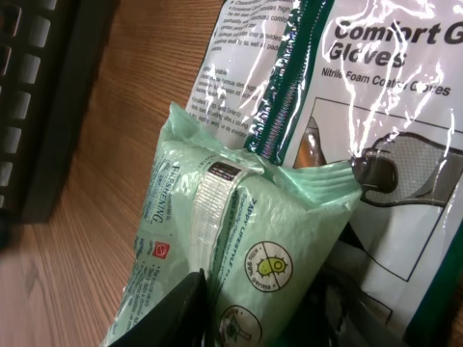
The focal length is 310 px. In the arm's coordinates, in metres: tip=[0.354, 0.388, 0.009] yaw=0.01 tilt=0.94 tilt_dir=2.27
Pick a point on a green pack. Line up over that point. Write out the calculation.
Green pack: at (245, 217)
Going straight down, the gripper lands at: (262, 287)
Error right in the picture ≈ 0.009 m, ignoring height (the point only appears left of the landing spot because of the viewpoint)
Error up in the picture ≈ 0.020 m
Picture right, in the arm's axes = (cos(yaw), sin(yaw)) = (cos(0.01), sin(0.01)) = (1.000, 0.010)
Picture up, in the arm's axes = (-sin(yaw), cos(yaw)) = (-0.010, 1.000)
Move = error right × picture right + error up × picture up = 0.009 × (1.000, 0.010) + 0.020 × (-0.010, 1.000) = (0.009, 0.020) m
New position = tip + move = (0.354, 0.388) + (0.009, 0.020) = (0.363, 0.408) m
Distance to move = √(0.009² + 0.020²) = 0.022 m
Lined up before moving (within 0.02 m)? 0.022 ≥ 0.02, so no
